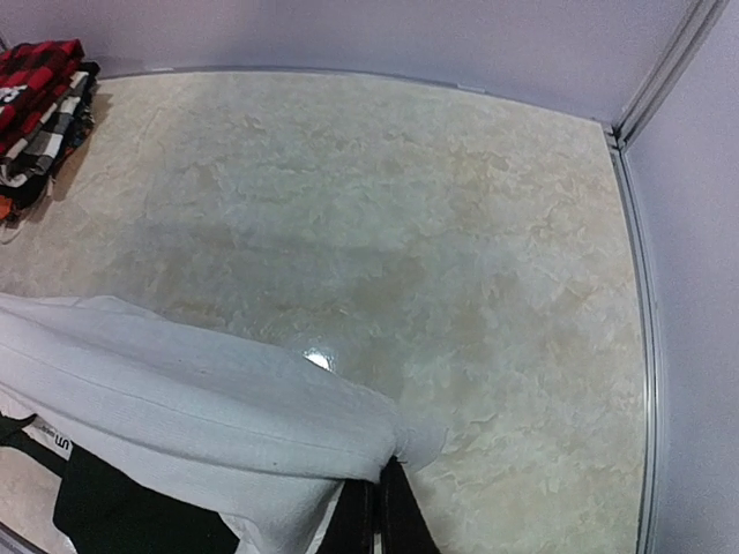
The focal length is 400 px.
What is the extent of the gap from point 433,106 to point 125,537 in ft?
2.07

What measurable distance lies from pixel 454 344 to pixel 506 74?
15.92 inches

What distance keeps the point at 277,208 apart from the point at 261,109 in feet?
0.57

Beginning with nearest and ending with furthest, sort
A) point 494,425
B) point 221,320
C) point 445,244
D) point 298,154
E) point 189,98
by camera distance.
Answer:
point 494,425 < point 221,320 < point 445,244 < point 298,154 < point 189,98

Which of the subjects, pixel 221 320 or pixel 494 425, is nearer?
pixel 494 425

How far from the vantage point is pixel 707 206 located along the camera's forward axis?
1.163 ft

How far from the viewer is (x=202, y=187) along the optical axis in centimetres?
44.2

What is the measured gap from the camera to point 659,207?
0.46 metres

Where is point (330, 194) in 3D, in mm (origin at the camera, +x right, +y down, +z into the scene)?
(-46, -93, 442)

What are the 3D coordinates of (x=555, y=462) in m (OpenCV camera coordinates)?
(0.182, 0.184, 0.329)

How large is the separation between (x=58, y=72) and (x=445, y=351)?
2.005 ft

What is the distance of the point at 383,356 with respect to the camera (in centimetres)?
37.0

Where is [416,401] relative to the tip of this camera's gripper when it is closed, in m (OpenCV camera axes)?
(0.041, 0.064, 0.260)

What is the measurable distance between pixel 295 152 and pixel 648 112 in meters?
0.54

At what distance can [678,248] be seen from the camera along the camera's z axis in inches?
16.19

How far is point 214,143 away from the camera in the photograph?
0.47 m

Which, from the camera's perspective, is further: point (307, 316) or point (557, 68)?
point (557, 68)

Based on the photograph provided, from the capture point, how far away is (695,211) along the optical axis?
37.8 centimetres

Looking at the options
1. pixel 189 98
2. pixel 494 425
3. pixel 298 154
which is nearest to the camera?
pixel 494 425

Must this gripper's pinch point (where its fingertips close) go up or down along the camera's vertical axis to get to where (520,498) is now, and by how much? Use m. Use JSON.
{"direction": "down", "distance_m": 0.159}

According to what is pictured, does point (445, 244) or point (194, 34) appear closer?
point (445, 244)

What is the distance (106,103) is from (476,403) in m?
0.70

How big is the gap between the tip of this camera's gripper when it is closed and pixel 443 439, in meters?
0.27

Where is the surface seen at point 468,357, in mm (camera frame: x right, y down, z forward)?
(94, 80, 372)

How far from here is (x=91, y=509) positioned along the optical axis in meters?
0.28

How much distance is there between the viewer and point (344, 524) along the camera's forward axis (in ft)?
0.21

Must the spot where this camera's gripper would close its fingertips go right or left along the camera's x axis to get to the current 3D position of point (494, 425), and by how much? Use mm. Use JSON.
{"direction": "right", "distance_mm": 116}
